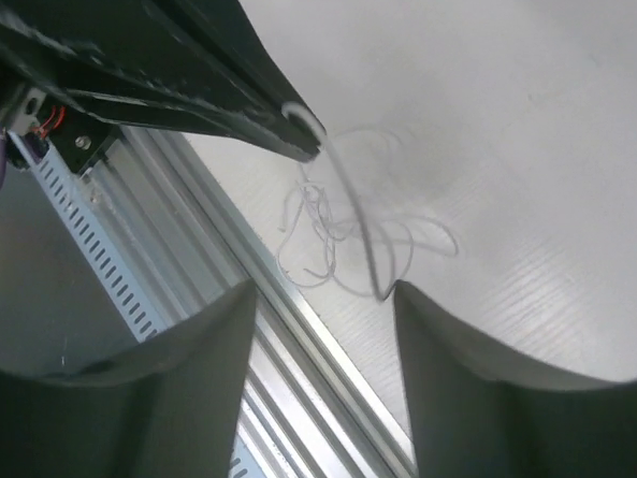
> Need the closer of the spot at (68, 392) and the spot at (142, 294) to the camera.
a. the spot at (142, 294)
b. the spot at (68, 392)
b
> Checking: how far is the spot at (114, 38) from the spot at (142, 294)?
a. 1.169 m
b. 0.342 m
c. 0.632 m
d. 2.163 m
b
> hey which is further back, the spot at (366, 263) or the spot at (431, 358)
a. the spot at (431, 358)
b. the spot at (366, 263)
b
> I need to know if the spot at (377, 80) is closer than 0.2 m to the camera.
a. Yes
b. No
b
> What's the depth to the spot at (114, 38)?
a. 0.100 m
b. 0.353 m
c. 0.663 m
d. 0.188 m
a
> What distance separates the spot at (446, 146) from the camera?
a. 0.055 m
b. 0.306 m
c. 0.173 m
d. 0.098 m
b
